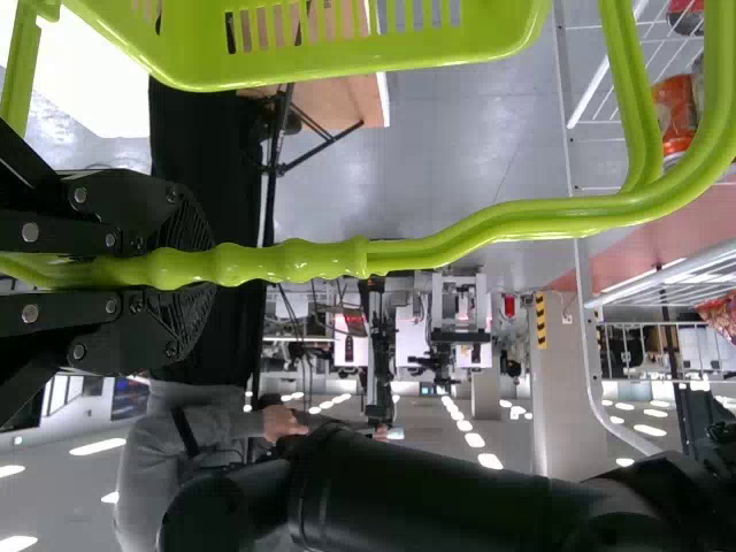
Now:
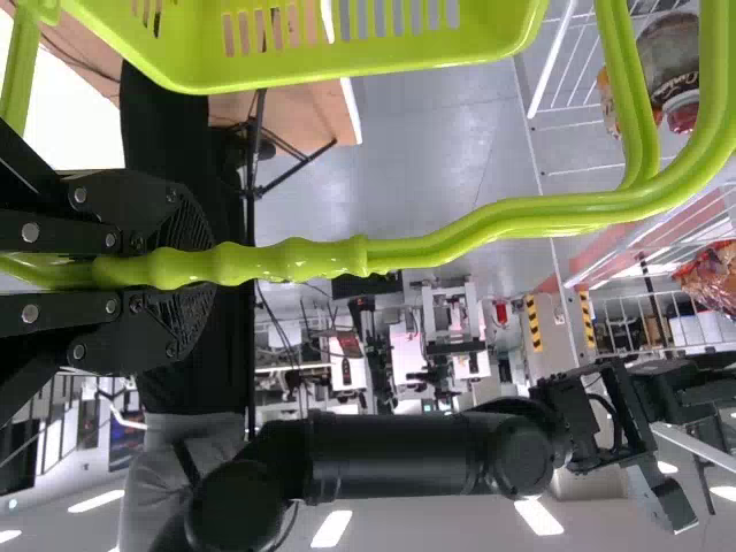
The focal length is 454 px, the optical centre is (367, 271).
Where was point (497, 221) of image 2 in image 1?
moved
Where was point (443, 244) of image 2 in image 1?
moved
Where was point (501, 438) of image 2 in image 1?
moved
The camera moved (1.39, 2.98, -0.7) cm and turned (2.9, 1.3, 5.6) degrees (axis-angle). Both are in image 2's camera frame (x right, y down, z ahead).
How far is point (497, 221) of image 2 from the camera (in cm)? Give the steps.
Same point in image 1: it moved, so can't triangulate
Depth ≈ 16.3 cm
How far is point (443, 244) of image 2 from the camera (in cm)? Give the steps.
Same point in image 1: it moved, so can't triangulate
Depth ≈ 16.5 cm
